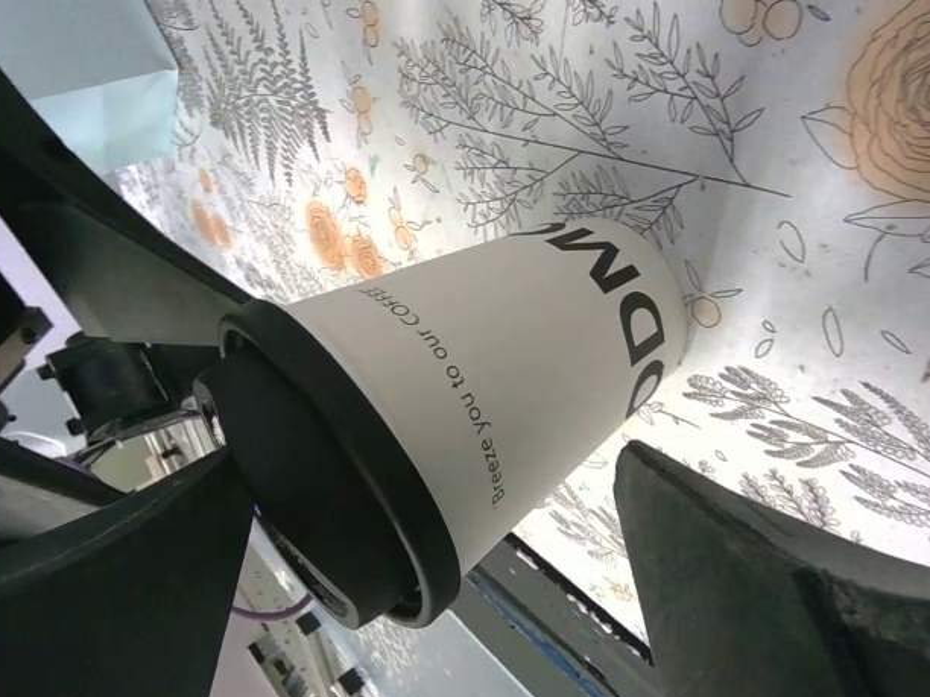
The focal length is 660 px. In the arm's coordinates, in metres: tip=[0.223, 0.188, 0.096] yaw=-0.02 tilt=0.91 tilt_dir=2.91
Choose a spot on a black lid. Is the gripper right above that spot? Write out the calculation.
Black lid: at (357, 530)
Where the gripper would land: (641, 330)
Offset right in the image ≈ 0.011 m, after correcting for the viewing angle (in raw pixels, the point is left of the landing spot)
Offset up in the image ≈ 0.005 m, after correcting for the viewing angle (in raw pixels, the point is below the landing spot)
Image right, in the arm's axes = (cos(yaw), sin(yaw)) = (cos(-0.02), sin(-0.02)) = (1.000, -0.020)
Image up, in the arm's axes = (-sin(yaw), cos(yaw)) = (0.020, 1.000)
Move = offset right × image right + offset up × image up = 0.011 × (1.000, -0.020) + 0.005 × (0.020, 1.000) = (0.011, 0.005) m
Target = tip + move = (0.223, 0.188) + (0.011, 0.005) = (0.234, 0.193) m
Length of the move = √(0.011² + 0.005²) = 0.012 m
Lined up (within 0.02 m)? 0.012 < 0.02, so yes
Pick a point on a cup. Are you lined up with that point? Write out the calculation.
Cup: at (461, 371)
Where the gripper would land: (641, 330)
Offset right in the image ≈ 0.000 m
Offset up in the image ≈ 0.020 m, after correcting for the viewing angle (in raw pixels, the point is below the landing spot)
Image right, in the arm's axes = (cos(yaw), sin(yaw)) = (cos(-0.02), sin(-0.02)) = (1.000, -0.020)
Image up, in the arm's axes = (-sin(yaw), cos(yaw)) = (0.020, 1.000)
Move = offset right × image right + offset up × image up = 0.000 × (1.000, -0.020) + 0.020 × (0.020, 1.000) = (0.000, 0.020) m
Target = tip + move = (0.223, 0.188) + (0.000, 0.020) = (0.223, 0.208) m
Length of the move = √(0.000² + 0.020²) = 0.02000 m
Lined up (within 0.02 m)? 0.02000 ≥ 0.02, so no
